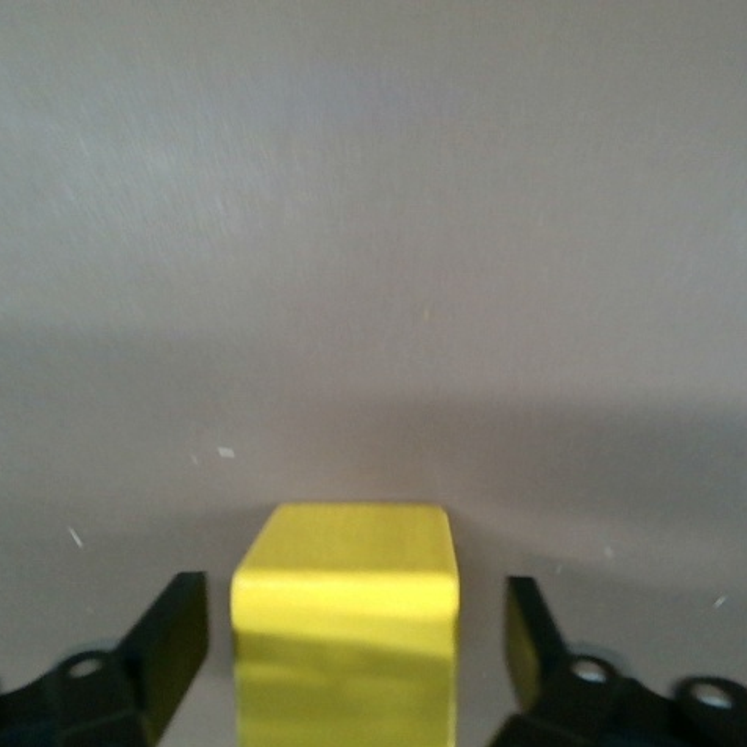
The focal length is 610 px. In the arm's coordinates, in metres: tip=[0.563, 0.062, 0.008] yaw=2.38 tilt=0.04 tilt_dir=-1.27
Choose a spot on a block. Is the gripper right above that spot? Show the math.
Block: at (346, 628)
Going straight down, the gripper lands at: (361, 600)
Gap right in the image ~ 0.000 m
Gap up in the image ~ 0.010 m (measured parallel to the ground, though from here the point appears below the landing spot)
Image right, in the arm's axes = (cos(yaw), sin(yaw)) = (cos(2.38), sin(2.38)) = (-0.724, 0.690)
Image up, in the arm's axes = (-sin(yaw), cos(yaw)) = (-0.690, -0.724)
Move = gap right * image right + gap up * image up = 0.000 * (-0.724, 0.690) + 0.010 * (-0.690, -0.724) = (-0.007, -0.007) m
Goal = tip + move = (0.563, 0.062) + (-0.007, -0.007) = (0.556, 0.055) m
Length of the move = sqrt((-0.007)**2 + (-0.007)**2) = 0.010 m
Lined up (within 0.02 m)? 0.010 < 0.02, so yes
